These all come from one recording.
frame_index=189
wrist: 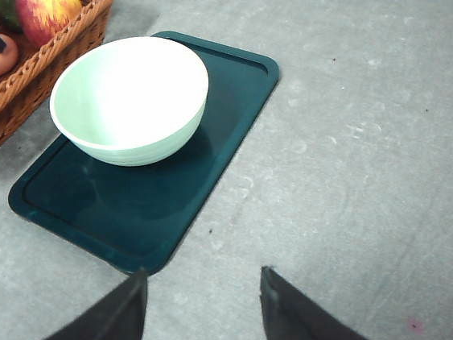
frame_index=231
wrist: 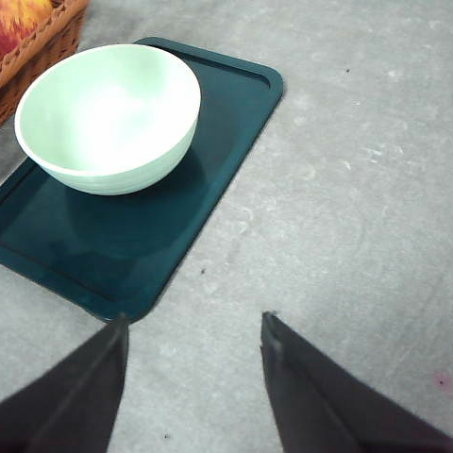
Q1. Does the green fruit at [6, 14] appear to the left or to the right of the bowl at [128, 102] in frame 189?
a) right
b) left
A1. b)

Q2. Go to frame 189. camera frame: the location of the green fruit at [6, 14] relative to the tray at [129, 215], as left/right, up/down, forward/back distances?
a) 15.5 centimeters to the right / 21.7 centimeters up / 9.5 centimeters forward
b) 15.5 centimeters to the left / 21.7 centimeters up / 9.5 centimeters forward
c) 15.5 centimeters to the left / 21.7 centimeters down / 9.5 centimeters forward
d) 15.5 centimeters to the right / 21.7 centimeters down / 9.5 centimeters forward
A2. b)

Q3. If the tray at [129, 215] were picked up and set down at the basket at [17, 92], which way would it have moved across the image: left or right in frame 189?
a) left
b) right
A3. a)

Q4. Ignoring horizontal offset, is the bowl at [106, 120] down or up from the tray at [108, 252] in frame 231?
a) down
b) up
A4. b)

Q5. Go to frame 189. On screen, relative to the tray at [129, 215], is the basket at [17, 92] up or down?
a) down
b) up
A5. b)

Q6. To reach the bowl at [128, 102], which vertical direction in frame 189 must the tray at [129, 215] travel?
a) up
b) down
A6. a)

